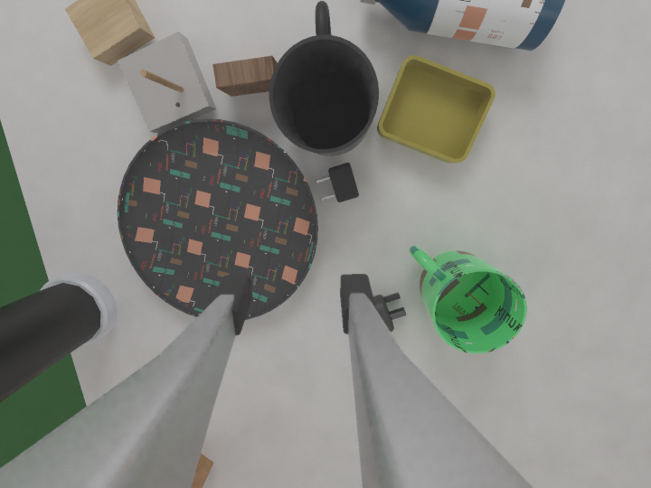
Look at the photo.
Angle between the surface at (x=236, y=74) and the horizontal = 0 deg
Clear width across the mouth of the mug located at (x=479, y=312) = 3.1 inches
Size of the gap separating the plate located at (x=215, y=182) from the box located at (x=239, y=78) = 1.0 inches
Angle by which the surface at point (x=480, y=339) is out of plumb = 2 deg
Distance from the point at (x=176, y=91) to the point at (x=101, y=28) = 3.4 inches
